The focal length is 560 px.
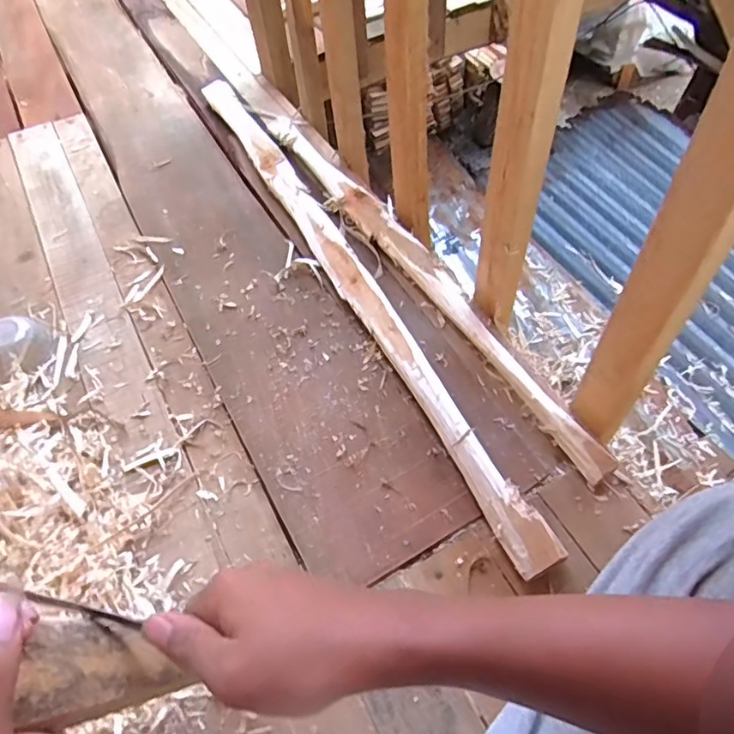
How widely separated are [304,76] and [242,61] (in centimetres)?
29.0

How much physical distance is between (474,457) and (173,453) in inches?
13.65

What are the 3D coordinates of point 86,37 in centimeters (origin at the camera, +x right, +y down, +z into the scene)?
(-64.6, -75.9, 128.5)

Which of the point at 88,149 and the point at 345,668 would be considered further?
the point at 88,149

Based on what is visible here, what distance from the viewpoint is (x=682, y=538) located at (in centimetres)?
38.3

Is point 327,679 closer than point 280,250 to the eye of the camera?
Yes

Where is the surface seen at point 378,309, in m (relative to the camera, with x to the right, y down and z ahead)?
(0.015, -0.073, 0.711)

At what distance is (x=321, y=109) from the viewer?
995mm

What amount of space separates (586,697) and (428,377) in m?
0.410

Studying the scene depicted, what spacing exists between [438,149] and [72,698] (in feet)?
4.615

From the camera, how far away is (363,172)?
95.6cm

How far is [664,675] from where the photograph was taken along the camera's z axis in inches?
10.88

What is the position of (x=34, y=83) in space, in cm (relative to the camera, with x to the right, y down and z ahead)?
(-70.0, -59.7, 117.7)

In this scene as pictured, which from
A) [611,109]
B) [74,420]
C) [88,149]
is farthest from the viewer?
[611,109]

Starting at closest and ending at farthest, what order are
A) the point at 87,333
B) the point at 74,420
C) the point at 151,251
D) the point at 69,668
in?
the point at 69,668 < the point at 74,420 < the point at 87,333 < the point at 151,251

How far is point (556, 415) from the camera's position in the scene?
24.61 inches

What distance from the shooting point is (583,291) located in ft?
4.257

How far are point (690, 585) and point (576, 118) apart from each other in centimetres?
162.1

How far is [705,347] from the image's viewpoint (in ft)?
4.270

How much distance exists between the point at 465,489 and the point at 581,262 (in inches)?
38.71

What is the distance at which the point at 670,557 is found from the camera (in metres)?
0.382

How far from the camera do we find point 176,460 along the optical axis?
0.649m

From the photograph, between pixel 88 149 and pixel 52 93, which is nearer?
pixel 88 149
